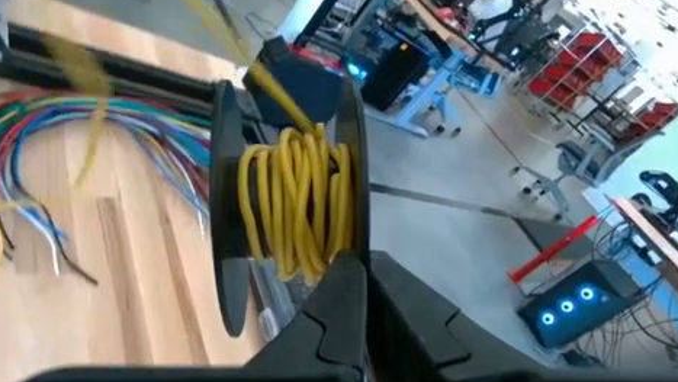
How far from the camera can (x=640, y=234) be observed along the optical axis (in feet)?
8.145

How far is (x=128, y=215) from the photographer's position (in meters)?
0.409

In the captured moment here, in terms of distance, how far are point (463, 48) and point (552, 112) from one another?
205.6cm

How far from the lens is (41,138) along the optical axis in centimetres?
40.4

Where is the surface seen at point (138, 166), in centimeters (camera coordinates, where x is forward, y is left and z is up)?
(45.8, 20.0, 2.4)

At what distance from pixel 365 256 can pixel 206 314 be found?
327 mm

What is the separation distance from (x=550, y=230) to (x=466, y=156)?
913 mm

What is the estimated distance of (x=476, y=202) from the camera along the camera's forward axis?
3409 millimetres

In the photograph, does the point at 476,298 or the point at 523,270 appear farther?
the point at 523,270

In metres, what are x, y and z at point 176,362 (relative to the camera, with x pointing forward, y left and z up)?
(0.345, 0.122, -0.129)

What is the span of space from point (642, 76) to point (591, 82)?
39.5 cm

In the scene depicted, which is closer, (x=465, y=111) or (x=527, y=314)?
(x=527, y=314)

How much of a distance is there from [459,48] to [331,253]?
124.54 inches

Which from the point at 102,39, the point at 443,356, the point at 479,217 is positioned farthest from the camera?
the point at 479,217

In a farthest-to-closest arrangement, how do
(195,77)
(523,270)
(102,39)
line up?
(523,270) → (195,77) → (102,39)

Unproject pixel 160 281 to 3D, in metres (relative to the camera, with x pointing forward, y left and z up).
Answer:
(0.384, 0.149, -0.075)

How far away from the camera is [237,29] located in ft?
9.307

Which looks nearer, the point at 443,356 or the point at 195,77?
the point at 443,356

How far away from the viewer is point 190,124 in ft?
1.733

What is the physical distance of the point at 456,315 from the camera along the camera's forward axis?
0.238 ft

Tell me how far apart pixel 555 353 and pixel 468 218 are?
0.934 metres

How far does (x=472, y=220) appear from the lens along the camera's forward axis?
3.129 meters

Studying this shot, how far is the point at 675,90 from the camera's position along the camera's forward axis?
416.4 cm
